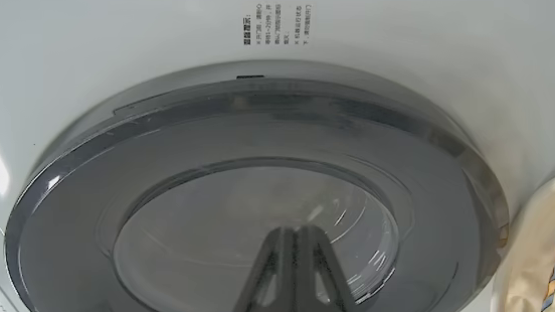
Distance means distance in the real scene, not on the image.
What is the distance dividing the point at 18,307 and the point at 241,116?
15.86 inches

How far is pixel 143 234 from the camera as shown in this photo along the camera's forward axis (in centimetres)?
47.9

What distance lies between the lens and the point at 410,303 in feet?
1.880

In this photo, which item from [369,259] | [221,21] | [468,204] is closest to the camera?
[221,21]

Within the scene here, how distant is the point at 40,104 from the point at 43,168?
0.049 m

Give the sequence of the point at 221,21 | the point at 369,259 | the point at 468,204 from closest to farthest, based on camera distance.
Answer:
the point at 221,21 < the point at 468,204 < the point at 369,259

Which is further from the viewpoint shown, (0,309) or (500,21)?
(0,309)

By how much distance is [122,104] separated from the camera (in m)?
0.372

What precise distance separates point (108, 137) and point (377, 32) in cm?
20.7

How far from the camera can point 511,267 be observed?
545 millimetres

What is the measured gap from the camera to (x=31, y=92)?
1.224 ft

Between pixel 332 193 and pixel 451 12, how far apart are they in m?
0.209

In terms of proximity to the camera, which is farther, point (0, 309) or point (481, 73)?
point (0, 309)

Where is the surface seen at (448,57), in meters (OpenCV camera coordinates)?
(0.131, -0.075, 0.376)

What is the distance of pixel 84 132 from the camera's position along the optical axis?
1.214ft

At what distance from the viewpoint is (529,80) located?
1.297 ft

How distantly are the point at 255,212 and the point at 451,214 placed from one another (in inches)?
7.50

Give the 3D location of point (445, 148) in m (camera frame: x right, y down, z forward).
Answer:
(0.127, -0.005, 0.371)

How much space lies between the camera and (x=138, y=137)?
35.5cm

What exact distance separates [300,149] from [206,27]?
4.39 inches

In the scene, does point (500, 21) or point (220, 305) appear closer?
point (500, 21)

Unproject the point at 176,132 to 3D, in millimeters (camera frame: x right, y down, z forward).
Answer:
(-71, -16, 354)

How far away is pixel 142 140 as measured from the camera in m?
0.359
